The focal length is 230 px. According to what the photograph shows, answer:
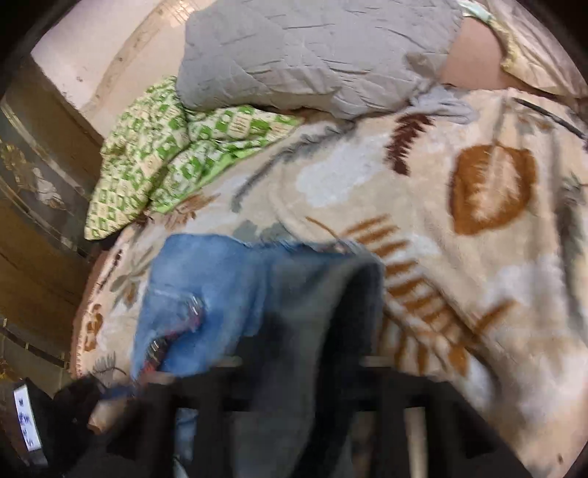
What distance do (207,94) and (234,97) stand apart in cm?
7.0

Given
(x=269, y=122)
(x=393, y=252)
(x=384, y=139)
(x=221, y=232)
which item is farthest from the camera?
(x=269, y=122)

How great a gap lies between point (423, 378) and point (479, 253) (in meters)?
0.116

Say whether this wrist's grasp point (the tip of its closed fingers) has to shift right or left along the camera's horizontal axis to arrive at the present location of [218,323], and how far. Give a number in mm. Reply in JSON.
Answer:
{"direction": "left", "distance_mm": 49}

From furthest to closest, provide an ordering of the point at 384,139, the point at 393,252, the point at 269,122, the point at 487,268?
the point at 269,122
the point at 384,139
the point at 393,252
the point at 487,268

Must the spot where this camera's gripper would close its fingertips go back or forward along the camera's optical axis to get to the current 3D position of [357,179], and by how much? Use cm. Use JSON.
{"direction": "forward", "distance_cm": 9.2}

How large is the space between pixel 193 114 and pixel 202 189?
0.210m

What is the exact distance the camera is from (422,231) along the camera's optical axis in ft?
0.537

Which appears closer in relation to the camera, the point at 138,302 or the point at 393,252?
the point at 393,252

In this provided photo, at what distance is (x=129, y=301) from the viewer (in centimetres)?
30.0

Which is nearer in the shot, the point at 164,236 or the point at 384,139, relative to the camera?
the point at 384,139

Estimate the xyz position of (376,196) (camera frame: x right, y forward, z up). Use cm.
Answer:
(7.5, 20.2, 6.0)

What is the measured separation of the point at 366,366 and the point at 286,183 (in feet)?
0.771

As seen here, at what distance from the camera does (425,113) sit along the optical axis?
22.1cm

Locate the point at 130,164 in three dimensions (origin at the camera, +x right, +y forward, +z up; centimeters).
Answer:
(-41.2, 40.7, 23.3)

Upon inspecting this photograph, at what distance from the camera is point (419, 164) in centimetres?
19.5

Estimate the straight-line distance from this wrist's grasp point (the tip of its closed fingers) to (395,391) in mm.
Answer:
75

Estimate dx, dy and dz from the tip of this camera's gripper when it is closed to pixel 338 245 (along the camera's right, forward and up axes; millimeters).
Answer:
(34, 63, 48)

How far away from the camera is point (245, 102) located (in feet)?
1.057

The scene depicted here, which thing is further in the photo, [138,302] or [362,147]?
[138,302]

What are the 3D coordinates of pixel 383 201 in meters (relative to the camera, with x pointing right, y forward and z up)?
(0.079, 0.195, 0.053)

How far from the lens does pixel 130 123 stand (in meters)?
0.416

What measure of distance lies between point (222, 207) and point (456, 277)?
297 mm

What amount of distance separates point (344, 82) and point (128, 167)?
1.786 feet

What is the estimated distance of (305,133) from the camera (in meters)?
0.315

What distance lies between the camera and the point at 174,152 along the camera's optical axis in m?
0.367

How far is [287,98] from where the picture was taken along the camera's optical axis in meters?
0.286
